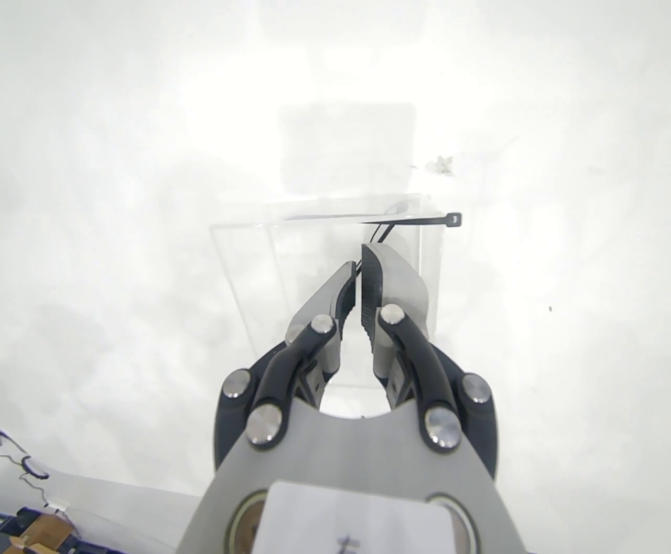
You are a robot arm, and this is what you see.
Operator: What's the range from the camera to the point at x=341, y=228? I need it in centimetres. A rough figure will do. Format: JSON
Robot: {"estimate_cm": 14}
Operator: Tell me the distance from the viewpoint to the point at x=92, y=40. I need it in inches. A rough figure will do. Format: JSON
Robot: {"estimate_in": 4}
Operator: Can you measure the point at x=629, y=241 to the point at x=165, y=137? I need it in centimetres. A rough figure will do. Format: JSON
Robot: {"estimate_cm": 25}
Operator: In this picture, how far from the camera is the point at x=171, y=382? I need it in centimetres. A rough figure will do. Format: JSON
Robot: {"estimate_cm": 22}
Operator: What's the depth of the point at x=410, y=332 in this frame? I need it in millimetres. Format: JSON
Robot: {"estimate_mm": 83}
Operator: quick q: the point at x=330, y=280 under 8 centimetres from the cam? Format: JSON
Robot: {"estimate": false}
